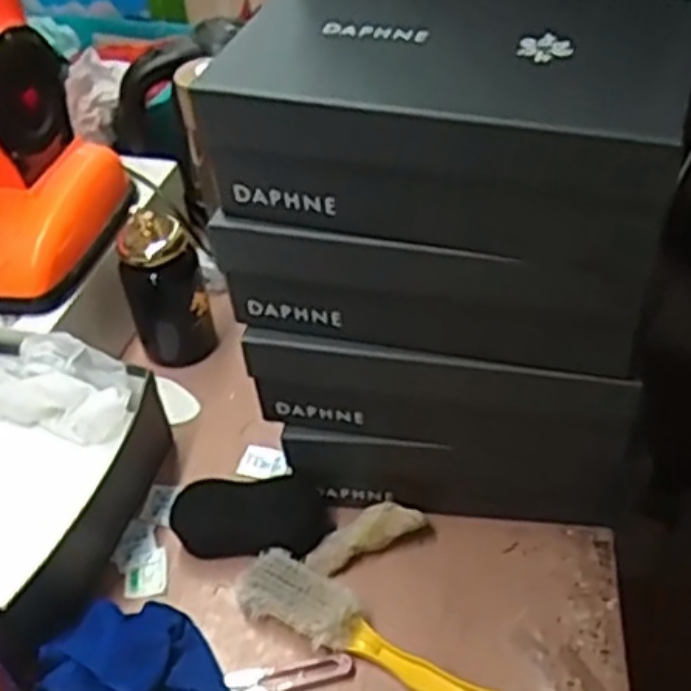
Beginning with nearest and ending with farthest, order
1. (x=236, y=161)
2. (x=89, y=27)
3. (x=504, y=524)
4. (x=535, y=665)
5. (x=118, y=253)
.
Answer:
(x=236, y=161) < (x=535, y=665) < (x=504, y=524) < (x=118, y=253) < (x=89, y=27)

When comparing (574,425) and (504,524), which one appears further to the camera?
(504,524)

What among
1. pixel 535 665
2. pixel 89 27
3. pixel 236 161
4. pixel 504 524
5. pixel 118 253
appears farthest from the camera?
pixel 89 27

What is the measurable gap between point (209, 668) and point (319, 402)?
22.4 centimetres

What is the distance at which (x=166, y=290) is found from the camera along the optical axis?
90.6 centimetres

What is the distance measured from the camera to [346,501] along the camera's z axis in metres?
0.807

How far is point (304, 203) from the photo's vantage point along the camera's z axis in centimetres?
61.6

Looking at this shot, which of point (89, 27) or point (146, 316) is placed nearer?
point (146, 316)

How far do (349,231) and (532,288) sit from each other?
0.128m

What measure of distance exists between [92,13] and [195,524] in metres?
0.769

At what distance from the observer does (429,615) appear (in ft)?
2.348

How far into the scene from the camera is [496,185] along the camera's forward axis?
547mm

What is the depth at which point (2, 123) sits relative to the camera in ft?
2.759

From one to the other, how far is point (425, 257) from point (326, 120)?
0.365 ft

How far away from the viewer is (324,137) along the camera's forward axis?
22.38 inches

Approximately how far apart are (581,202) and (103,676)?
0.471m

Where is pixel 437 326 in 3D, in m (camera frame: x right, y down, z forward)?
(0.065, -0.013, 0.646)

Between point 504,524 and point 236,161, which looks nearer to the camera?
point 236,161

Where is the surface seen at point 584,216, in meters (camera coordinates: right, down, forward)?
(0.144, -0.078, 0.556)

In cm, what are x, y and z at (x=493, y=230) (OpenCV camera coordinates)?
(9.2, -7.2, 57.5)

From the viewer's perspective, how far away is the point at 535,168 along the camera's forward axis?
0.537m

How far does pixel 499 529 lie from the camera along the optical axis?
0.786 meters

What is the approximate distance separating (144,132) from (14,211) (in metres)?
0.233
